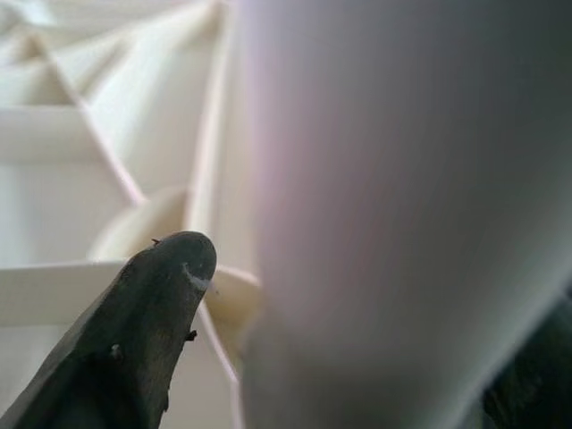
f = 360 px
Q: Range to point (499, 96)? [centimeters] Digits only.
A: 8.6
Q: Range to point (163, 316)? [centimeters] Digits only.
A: 7.0
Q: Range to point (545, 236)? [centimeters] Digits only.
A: 8.1
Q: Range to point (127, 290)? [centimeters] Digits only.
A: 6.7
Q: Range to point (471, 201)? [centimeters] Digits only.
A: 8.7
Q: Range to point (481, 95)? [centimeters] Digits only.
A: 8.8
